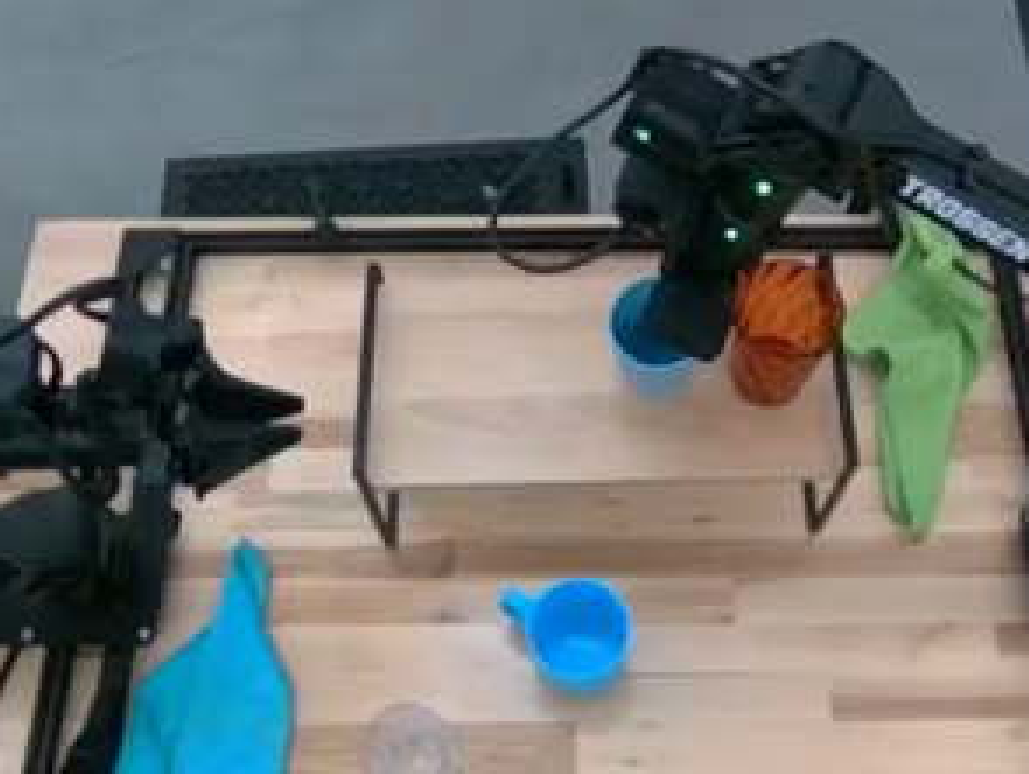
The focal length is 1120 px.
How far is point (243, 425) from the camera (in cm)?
74.4
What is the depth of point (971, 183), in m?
0.66
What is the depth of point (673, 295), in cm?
77.6
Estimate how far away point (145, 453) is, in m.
0.68
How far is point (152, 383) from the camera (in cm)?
74.8
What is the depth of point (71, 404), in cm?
72.3
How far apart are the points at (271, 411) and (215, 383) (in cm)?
4.3
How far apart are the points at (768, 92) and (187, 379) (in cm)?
44.2
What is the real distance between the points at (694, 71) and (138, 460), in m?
0.42
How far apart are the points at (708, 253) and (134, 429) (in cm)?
40.8
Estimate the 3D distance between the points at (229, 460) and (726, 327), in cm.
35.2
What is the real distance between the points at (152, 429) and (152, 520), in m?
0.07
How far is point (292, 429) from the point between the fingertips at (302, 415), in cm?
2.3
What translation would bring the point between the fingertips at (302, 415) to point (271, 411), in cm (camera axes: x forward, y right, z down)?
1.4, -2.6, -0.2
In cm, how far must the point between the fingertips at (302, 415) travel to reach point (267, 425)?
3.2
